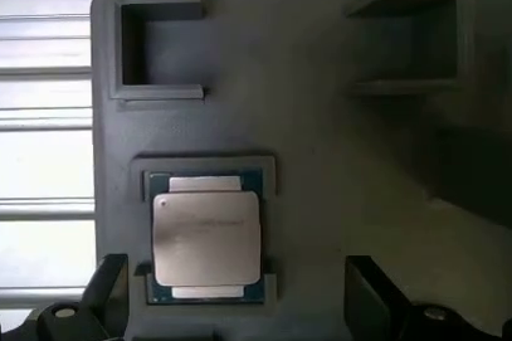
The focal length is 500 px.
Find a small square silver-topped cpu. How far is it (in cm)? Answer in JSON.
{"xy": [206, 233], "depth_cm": 19.2}
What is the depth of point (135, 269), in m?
0.206
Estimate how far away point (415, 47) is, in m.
0.200
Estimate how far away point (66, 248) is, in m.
0.215
